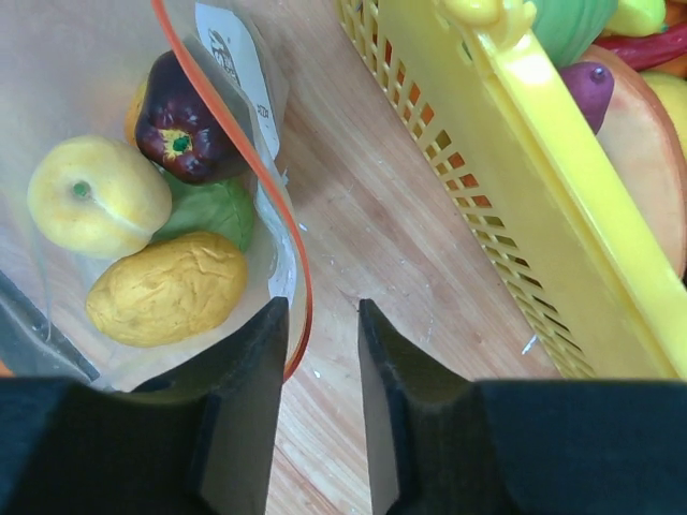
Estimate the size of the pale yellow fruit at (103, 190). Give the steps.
Actual size: about 6.0 cm
Opposite edges: (58, 244), (137, 151)
Size in pixels = sqrt((137 - 58)^2 + (244 - 151)^2) = 122 px
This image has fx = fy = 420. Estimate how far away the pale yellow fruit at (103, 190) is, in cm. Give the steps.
Distance = focal length * actual size / size in pixels = 420 * 6.0 / 122 = 20.7 cm
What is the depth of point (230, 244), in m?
0.246
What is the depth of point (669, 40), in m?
0.237
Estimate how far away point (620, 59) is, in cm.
23.6
